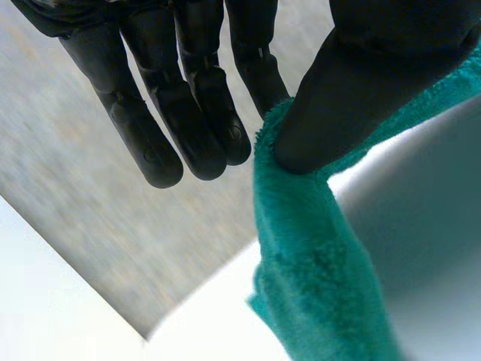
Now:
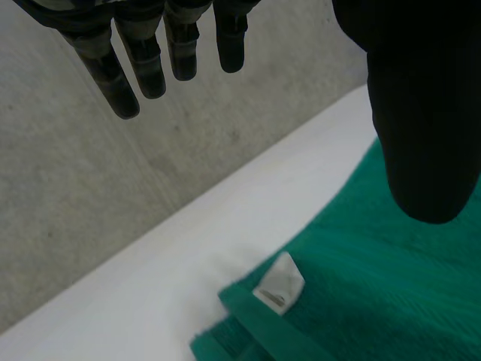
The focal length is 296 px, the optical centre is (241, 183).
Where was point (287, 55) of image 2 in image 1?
out of view
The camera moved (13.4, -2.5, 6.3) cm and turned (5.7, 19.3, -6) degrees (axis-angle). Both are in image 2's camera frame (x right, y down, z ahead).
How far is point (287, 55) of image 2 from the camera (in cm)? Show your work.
Match in image 1: out of view, so can't triangulate
Depth ≈ 76.1 cm
